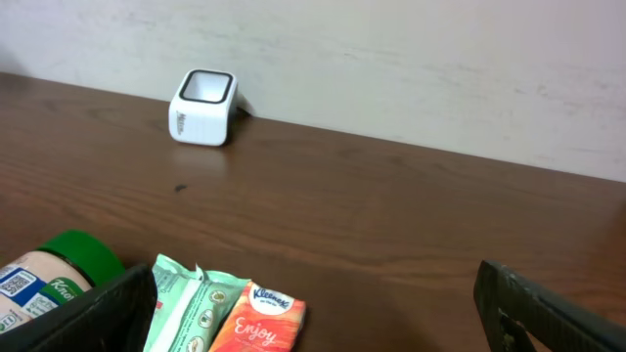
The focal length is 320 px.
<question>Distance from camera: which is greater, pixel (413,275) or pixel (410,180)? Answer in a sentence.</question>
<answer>Of the two, pixel (413,275) and pixel (410,180), the farther is pixel (410,180).</answer>
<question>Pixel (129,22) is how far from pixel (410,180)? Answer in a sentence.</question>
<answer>From pixel (410,180) to pixel (129,22) it is 557 mm.</answer>
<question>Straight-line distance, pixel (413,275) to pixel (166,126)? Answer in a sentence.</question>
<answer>A string stretched from pixel (413,275) to pixel (166,126) would measure 445 mm.</answer>
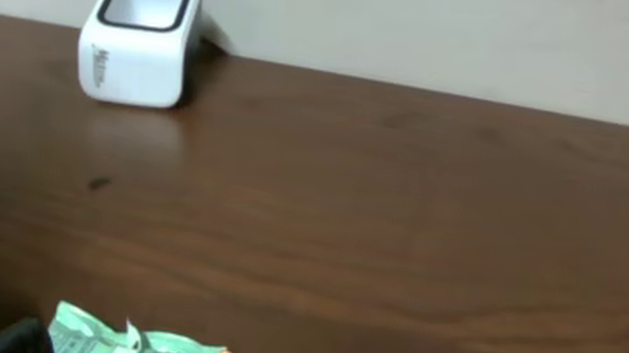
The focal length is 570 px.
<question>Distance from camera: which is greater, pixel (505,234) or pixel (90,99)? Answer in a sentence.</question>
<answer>Of the two, pixel (505,234) and pixel (90,99), the farther is pixel (90,99).</answer>
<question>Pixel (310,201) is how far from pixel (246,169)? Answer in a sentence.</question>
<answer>From pixel (246,169) to pixel (310,201) it is 58 mm.</answer>
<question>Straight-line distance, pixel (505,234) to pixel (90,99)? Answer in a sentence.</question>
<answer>A string stretched from pixel (505,234) to pixel (90,99) would measure 361 mm.</answer>
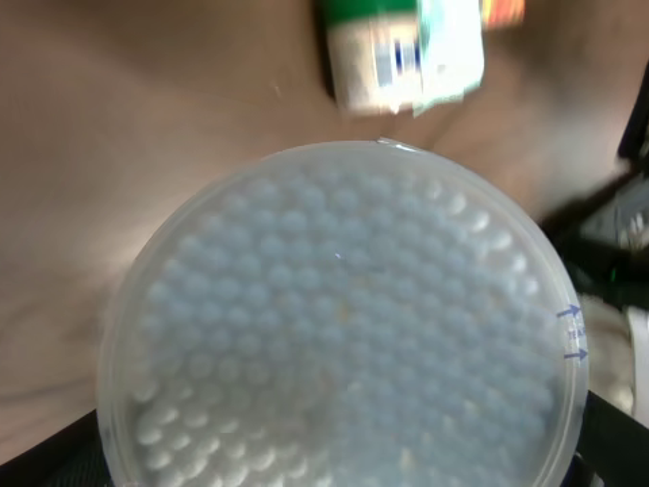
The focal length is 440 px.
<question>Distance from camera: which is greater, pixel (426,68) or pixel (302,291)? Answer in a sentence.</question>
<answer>Of the two, pixel (426,68) and pixel (302,291), the farther is pixel (426,68).</answer>
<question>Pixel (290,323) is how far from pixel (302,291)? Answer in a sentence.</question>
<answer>From pixel (302,291) to pixel (290,323) it is 6 mm.</answer>
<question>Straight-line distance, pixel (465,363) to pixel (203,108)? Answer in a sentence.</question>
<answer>A string stretched from pixel (465,363) to pixel (203,108) would measure 295 mm.</answer>
